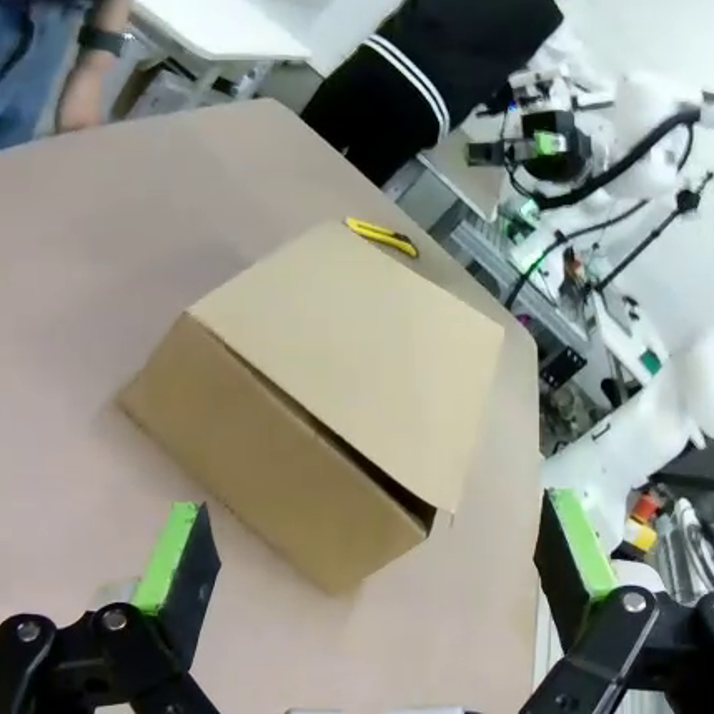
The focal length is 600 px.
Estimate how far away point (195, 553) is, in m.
0.121
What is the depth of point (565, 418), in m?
2.567
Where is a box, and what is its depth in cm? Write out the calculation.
Pixel: (318, 390)
Edges: (218, 288), (458, 499)
Span in pixels = sqrt((458 - 218)^2 + (499 - 288)^2) = 320 px
Actual span ≈ 18.2 cm
Distance from the camera = focal length * actual span / span in pixels = 600 * 18.2 / 320 = 34.1 cm
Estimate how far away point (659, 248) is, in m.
3.194
